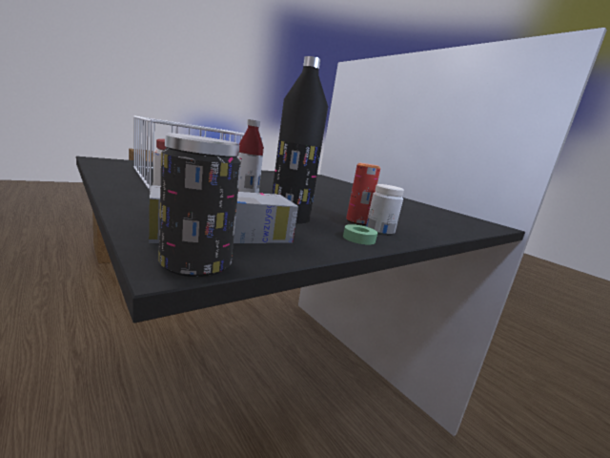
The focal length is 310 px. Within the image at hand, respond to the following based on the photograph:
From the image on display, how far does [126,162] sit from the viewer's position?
1.040 m

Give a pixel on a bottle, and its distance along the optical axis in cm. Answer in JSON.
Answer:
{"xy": [301, 139], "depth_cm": 57.9}

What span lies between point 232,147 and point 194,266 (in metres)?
0.134

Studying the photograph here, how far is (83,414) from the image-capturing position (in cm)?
102.2

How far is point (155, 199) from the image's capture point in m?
0.400

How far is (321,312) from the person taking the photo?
1.731 metres

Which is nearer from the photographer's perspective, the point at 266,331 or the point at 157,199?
the point at 157,199

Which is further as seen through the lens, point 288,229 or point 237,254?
point 288,229

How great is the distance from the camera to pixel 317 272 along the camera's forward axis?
0.433 metres

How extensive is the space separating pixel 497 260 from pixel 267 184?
0.804 m

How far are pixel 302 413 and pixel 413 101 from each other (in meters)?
1.275

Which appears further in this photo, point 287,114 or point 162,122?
point 162,122

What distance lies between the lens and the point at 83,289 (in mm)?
1714

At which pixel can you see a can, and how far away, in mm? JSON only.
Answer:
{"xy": [362, 193], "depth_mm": 676}

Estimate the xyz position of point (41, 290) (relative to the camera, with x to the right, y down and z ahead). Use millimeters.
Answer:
(-1404, 328, 1645)

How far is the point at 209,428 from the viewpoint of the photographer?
1042mm

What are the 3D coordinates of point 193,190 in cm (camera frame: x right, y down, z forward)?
(-11.2, -3.9, 31.1)

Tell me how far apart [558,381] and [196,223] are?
6.711 feet

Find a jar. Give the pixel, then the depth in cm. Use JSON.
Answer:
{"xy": [385, 209], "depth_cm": 62.5}

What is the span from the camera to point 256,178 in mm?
738
